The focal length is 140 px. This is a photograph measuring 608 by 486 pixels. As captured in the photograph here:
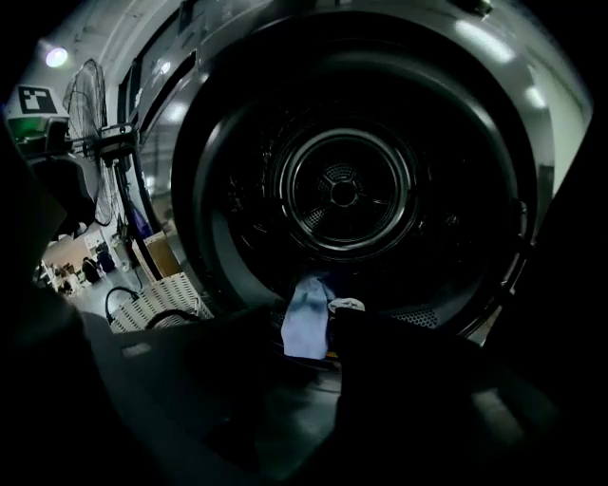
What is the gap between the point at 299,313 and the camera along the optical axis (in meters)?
0.24

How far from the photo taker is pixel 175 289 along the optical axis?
1.230 feet

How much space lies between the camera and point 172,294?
1.213ft

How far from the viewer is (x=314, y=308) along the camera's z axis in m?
0.24

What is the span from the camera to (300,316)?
9.25 inches

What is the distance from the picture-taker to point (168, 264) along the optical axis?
2.344 feet

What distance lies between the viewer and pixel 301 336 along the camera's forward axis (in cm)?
21.7

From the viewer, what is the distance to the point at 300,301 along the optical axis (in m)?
0.27

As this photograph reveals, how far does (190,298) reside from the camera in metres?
0.40
